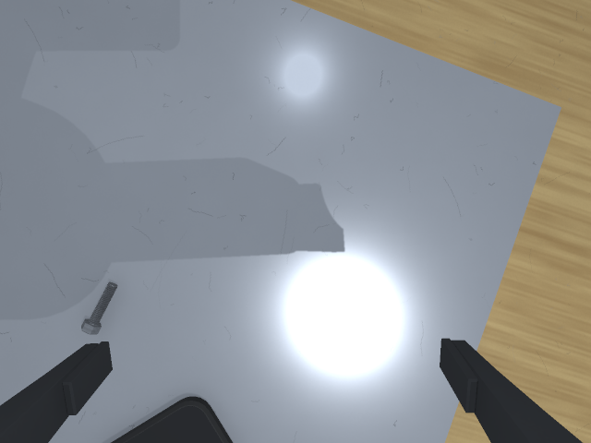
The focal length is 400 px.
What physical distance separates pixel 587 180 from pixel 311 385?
0.186 m

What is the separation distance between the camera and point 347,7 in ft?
0.697

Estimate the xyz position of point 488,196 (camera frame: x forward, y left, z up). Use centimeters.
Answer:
(21.6, -10.4, 1.4)

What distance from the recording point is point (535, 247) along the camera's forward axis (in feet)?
0.718

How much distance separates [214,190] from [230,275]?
4.4 centimetres

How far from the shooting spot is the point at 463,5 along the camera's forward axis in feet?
0.710

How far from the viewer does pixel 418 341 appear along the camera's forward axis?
0.214 meters

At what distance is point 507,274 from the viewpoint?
0.218 meters

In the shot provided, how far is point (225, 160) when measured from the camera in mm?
208

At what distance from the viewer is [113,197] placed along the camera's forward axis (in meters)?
0.204

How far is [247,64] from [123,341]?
156 millimetres

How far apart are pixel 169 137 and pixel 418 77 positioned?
134 mm

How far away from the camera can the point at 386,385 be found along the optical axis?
21.3 cm

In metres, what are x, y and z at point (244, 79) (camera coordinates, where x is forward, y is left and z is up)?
(0.208, 0.026, 0.073)
